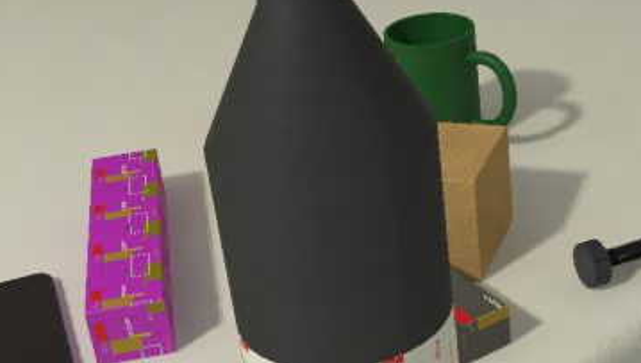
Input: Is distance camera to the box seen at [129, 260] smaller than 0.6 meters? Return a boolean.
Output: false
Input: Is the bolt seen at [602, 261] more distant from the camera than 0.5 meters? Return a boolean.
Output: true
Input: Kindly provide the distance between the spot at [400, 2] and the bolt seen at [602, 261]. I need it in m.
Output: Roughly 0.563 meters in a straight line.
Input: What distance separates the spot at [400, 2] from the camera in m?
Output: It's 1.288 meters away.
